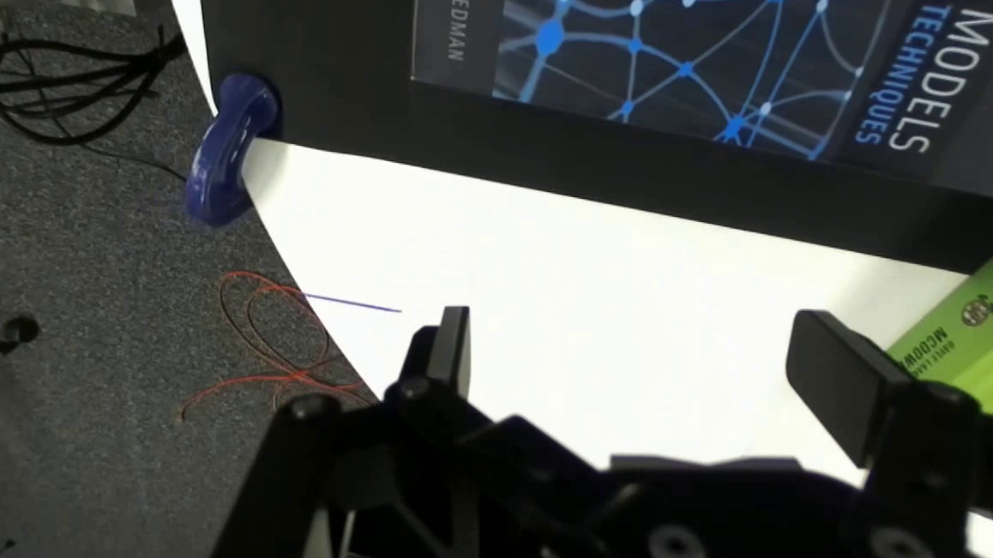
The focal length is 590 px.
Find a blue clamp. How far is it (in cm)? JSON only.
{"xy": [225, 156], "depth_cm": 29.7}
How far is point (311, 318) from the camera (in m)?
1.394
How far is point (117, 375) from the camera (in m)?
1.621
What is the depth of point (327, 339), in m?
1.421
